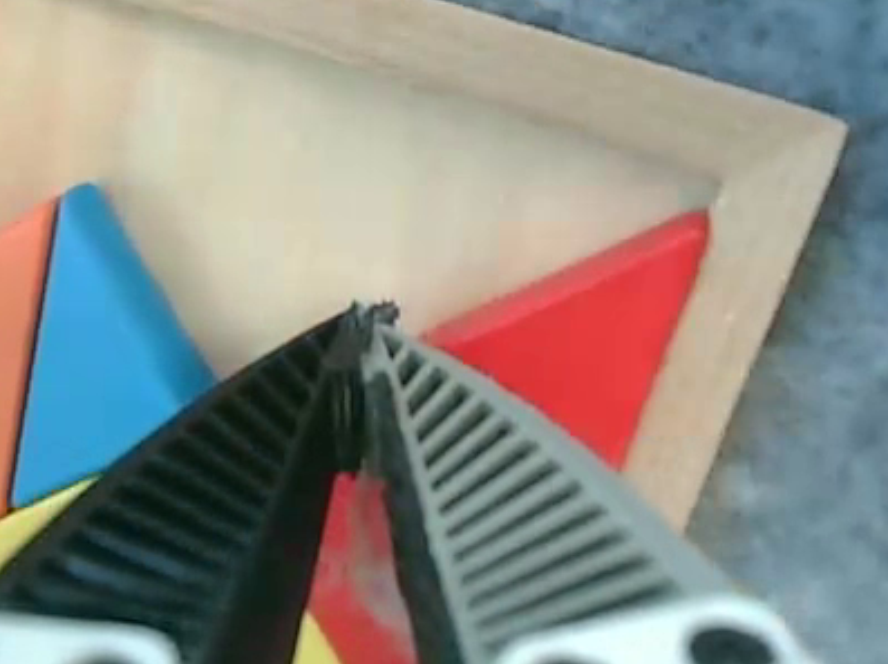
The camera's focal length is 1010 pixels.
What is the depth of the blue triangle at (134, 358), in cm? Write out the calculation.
Real size ~ 2.2 cm
Endpoints: (37, 342), (209, 371)
Size in pixels = sqrt((209 - 37)**2 + (371 - 342)**2) = 174 px
Depth = focal length * real size / size in pixels = 1010 * 2.2 / 174 = 12.8 cm
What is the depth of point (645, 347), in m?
0.12
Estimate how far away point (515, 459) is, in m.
0.09
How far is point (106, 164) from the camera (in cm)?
12.8
